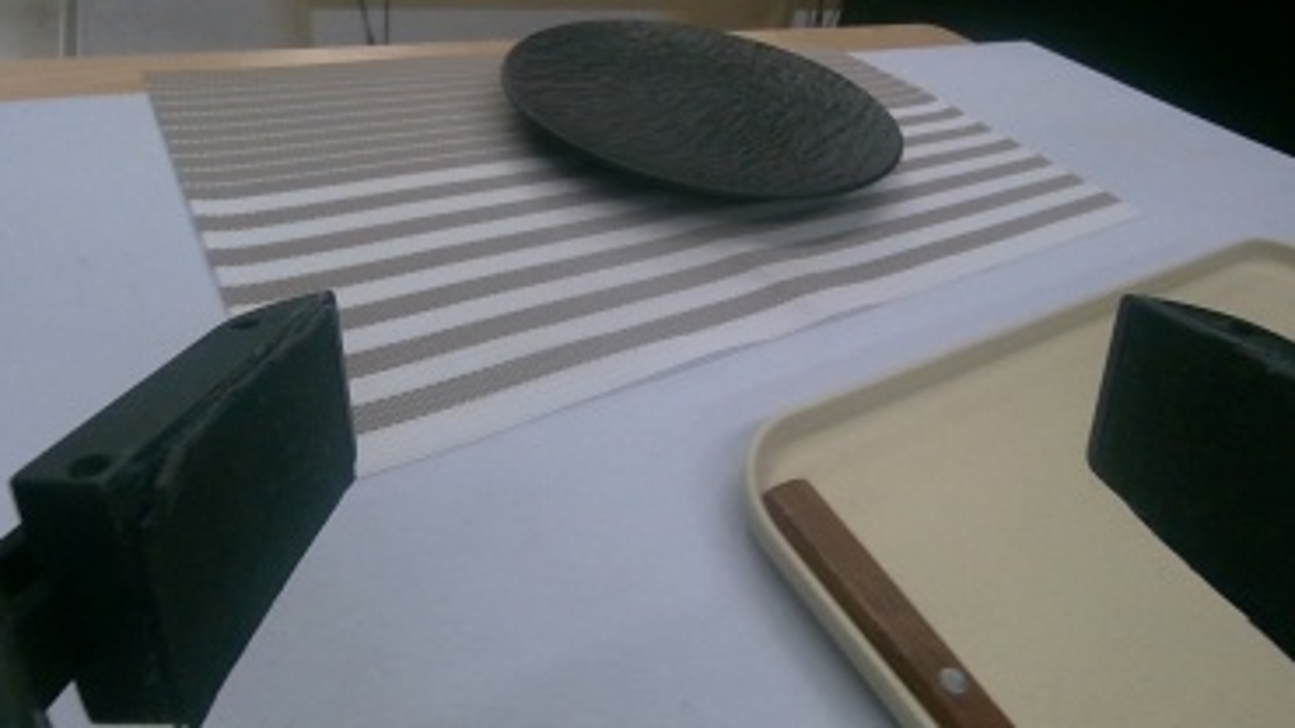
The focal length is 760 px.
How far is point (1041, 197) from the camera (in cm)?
42.4
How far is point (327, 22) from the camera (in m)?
1.472
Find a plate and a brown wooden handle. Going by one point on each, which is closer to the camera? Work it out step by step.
Plate: pixel (705, 106), depth ~ 41.8 cm
Brown wooden handle: pixel (869, 603), depth ~ 18.3 cm
Depths: 18.3 < 41.8
Closer: brown wooden handle
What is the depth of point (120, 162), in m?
0.299
